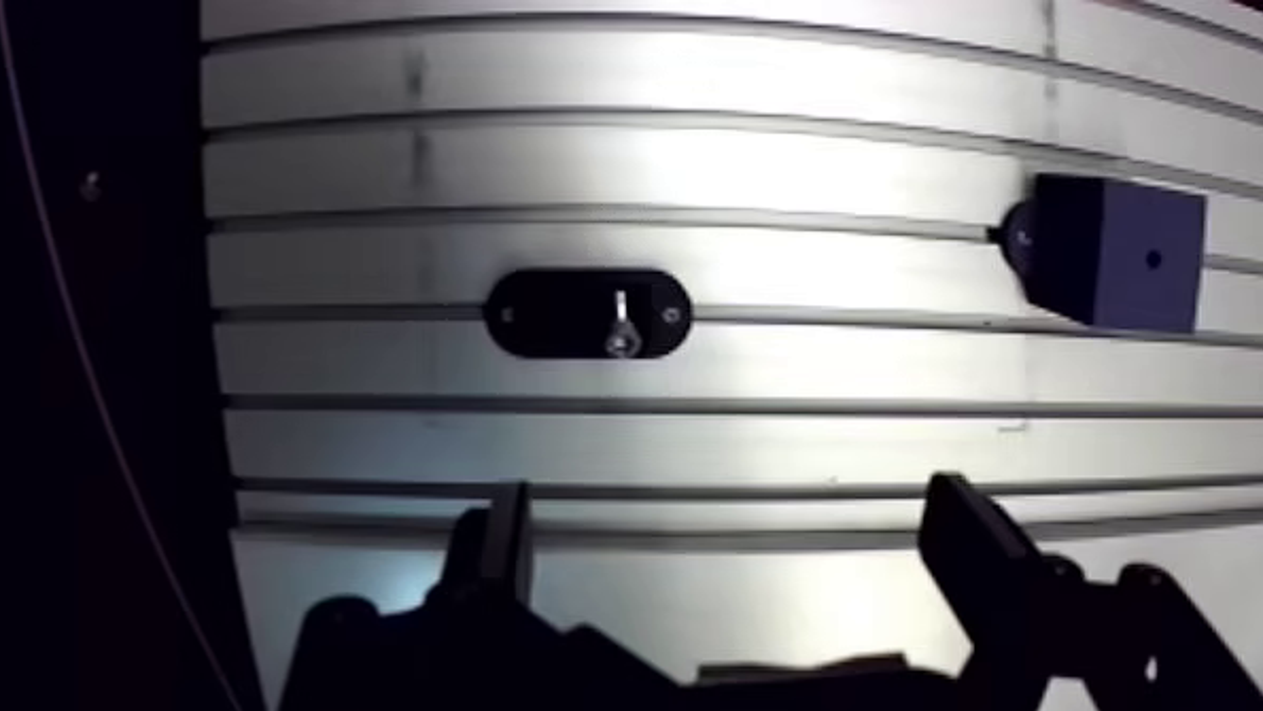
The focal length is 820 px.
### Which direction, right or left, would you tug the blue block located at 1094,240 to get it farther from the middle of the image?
right

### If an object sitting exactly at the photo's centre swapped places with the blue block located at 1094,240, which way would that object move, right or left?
right

